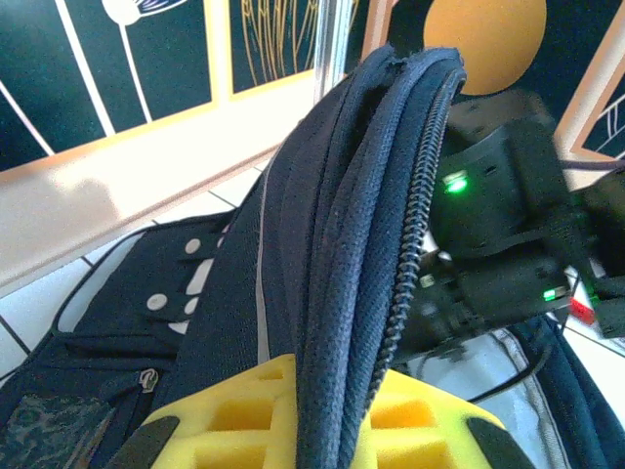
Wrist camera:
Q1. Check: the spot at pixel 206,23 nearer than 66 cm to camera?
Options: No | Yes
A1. Yes

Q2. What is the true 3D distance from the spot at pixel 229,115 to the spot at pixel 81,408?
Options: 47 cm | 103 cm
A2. 47 cm

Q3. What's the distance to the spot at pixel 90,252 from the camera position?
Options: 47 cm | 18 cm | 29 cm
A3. 47 cm

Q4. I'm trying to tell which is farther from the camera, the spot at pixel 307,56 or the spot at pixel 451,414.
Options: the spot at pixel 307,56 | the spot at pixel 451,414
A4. the spot at pixel 307,56

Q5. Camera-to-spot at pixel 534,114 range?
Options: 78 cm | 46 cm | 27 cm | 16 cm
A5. 16 cm

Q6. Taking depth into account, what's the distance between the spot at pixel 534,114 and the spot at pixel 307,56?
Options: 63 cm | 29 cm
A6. 63 cm

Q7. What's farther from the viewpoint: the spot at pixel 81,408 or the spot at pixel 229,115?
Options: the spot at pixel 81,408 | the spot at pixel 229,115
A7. the spot at pixel 229,115

